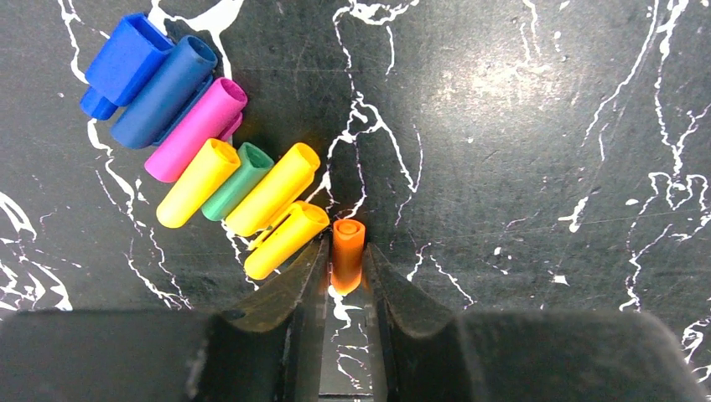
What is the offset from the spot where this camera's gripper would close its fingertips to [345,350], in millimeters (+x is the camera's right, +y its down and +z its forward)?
(0, 58, 41)

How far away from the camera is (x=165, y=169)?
0.118m

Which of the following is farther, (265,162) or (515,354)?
(265,162)

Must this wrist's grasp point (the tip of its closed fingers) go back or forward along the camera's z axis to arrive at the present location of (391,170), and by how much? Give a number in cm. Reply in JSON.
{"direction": "back", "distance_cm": 2.0}

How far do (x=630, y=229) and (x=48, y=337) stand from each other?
0.173 m

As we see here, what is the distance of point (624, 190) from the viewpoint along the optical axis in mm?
130

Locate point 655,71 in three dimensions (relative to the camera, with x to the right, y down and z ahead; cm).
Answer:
(9.1, -4.0, 10.7)

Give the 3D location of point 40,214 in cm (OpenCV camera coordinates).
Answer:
(-12.7, 0.4, 14.7)

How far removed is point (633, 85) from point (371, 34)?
3.21 inches

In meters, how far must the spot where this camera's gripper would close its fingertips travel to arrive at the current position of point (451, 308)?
0.061

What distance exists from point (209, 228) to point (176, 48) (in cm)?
7.2

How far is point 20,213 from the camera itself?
147mm

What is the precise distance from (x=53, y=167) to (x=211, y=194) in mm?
66

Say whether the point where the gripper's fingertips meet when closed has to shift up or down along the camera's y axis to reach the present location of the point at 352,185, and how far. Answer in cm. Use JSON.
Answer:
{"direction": "up", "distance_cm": 2.6}

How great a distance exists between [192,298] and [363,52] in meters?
0.136

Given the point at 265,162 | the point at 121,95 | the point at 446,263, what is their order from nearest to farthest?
the point at 121,95
the point at 265,162
the point at 446,263

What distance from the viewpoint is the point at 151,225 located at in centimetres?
14.8

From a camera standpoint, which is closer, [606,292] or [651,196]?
[651,196]

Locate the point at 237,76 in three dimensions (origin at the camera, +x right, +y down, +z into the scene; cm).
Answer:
(-3.5, -4.0, 11.3)

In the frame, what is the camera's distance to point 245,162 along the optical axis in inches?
4.65

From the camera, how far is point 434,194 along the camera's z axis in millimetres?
134

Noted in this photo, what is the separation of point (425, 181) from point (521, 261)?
0.059 metres

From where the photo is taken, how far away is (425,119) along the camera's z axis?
11.8cm

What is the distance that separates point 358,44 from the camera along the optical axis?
0.349 feet

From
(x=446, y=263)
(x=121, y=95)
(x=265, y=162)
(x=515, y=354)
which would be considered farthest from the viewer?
(x=446, y=263)

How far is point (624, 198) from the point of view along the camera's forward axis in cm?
13.2

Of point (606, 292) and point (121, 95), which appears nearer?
point (121, 95)
